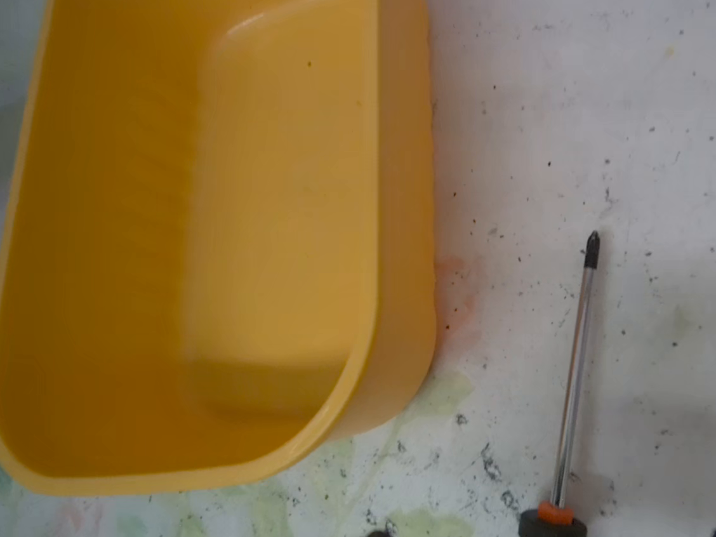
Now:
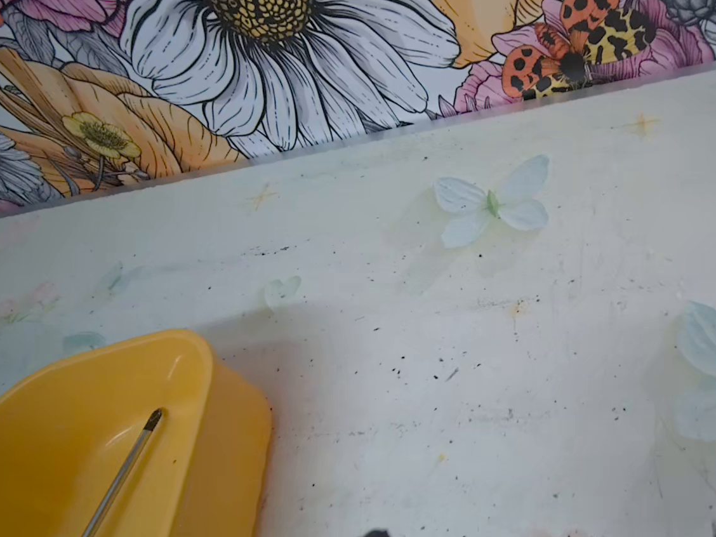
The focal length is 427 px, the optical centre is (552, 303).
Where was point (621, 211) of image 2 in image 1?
out of view
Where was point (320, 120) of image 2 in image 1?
out of view
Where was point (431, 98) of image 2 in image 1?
out of view
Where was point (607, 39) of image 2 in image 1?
out of view
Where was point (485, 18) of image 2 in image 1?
out of view
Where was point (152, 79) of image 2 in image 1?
out of view
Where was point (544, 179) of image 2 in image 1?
out of view
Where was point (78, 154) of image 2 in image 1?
out of view
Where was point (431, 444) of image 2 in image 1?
[652, 35]
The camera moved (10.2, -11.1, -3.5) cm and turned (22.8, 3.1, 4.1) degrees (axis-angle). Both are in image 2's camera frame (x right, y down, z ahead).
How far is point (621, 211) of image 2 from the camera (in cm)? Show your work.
In image 1: out of view, so can't triangulate
Depth by eye ≈ 32.1 cm
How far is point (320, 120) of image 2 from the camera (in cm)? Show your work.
In image 1: out of view, so can't triangulate
Depth by eye ≈ 48.0 cm
